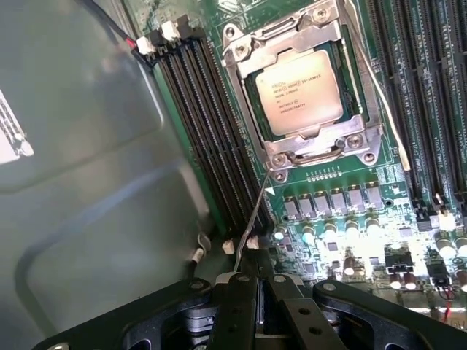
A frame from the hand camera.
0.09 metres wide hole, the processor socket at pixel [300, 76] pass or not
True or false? True
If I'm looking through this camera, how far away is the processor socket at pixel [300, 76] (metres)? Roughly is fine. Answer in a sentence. Seen from the camera, the processor socket at pixel [300, 76] lies at a depth of 0.16 metres.
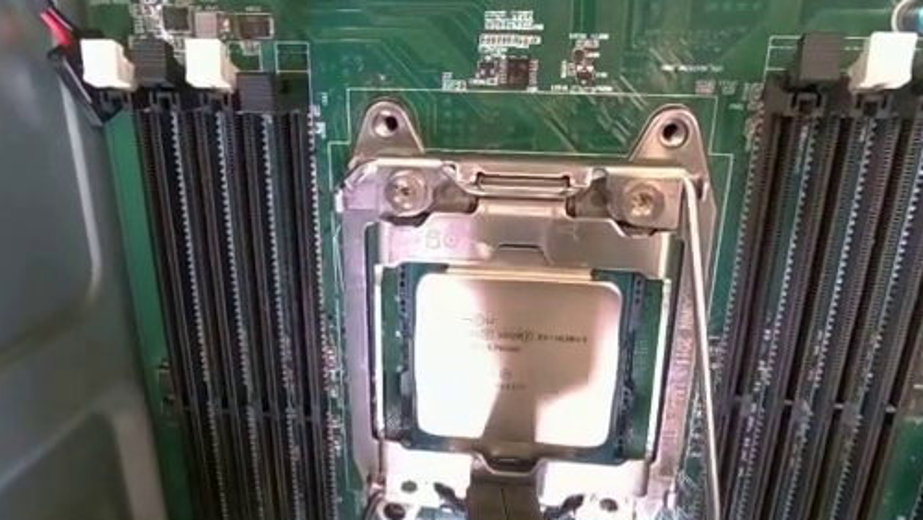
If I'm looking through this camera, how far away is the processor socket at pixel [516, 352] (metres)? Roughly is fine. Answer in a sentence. Seen from the camera, the processor socket at pixel [516, 352] lies at a depth of 0.16 metres.
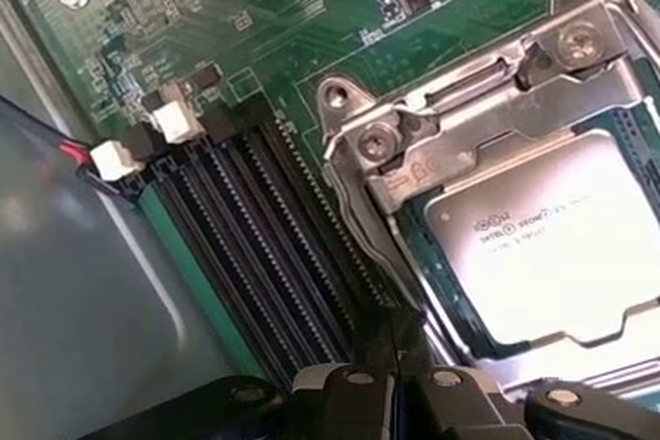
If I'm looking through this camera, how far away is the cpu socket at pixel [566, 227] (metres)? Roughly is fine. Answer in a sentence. Seen from the camera, the cpu socket at pixel [566, 227] lies at a depth of 0.14 metres.
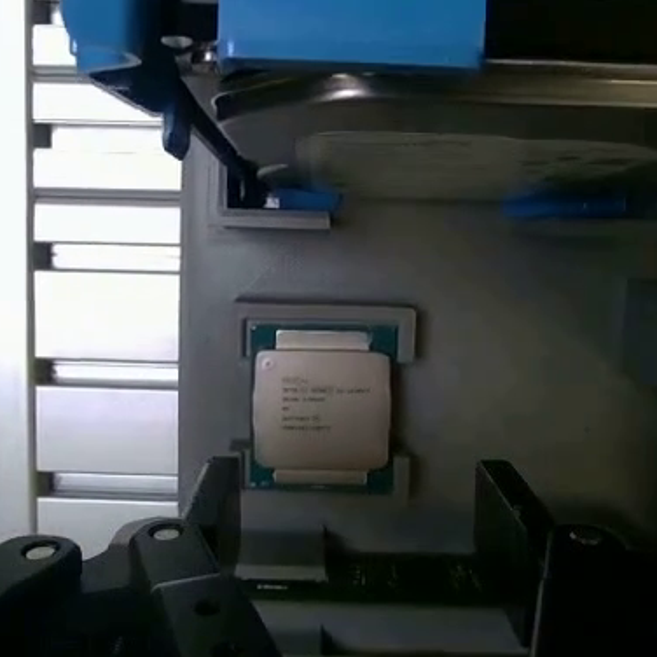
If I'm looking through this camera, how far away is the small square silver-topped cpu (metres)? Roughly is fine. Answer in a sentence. Seen from the camera, the small square silver-topped cpu lies at a depth of 0.21 metres.
